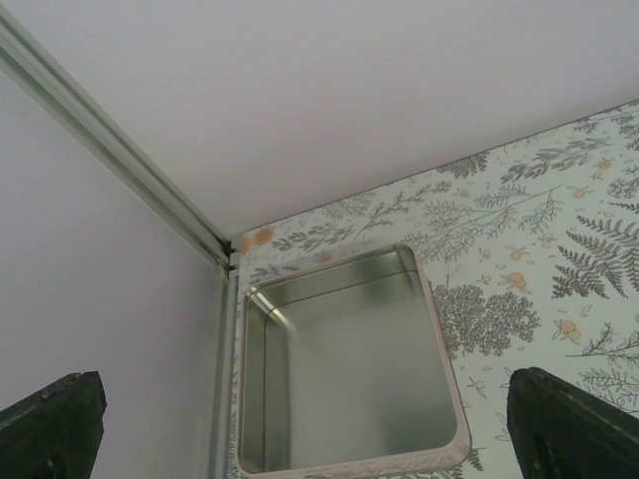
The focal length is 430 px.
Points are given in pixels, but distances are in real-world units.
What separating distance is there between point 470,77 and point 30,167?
1.394 ft

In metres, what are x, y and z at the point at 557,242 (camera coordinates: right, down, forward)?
(0.218, 0.003, 0.407)

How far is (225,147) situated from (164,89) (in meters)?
0.09

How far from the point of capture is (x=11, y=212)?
33.4 cm

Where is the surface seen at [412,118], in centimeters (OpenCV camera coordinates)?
(10.0, -13.2, 47.5)

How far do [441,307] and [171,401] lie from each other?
11.41 inches

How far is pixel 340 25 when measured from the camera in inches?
15.32

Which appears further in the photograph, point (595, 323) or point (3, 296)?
point (595, 323)

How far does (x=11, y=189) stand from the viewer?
339mm

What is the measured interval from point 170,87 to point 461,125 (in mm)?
313

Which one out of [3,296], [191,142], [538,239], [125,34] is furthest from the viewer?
[191,142]

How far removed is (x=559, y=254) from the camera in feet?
1.31

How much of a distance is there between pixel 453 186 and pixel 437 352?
0.19 meters

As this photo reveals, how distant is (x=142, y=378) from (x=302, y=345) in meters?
0.16

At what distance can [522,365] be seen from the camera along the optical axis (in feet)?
1.18

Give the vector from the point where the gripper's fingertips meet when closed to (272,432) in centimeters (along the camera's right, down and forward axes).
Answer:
(-4.2, 15.0, 31.5)

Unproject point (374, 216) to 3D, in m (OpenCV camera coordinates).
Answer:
(0.064, -0.027, 0.512)

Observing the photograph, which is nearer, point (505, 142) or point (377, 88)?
point (377, 88)

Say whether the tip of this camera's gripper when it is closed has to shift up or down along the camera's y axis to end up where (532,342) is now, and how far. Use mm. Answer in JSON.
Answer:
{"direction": "down", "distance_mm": 52}

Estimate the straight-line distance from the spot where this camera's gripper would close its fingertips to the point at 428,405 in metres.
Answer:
0.32

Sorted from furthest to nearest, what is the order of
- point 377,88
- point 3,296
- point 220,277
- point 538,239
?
1. point 220,277
2. point 377,88
3. point 538,239
4. point 3,296

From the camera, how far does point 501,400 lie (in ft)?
1.15

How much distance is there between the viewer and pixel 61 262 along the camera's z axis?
366mm

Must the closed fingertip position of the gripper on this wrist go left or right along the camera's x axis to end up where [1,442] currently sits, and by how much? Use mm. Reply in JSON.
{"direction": "left", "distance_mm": 44}

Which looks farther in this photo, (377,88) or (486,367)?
(377,88)

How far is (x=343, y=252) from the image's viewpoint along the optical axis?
0.50 meters

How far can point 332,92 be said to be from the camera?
443 mm
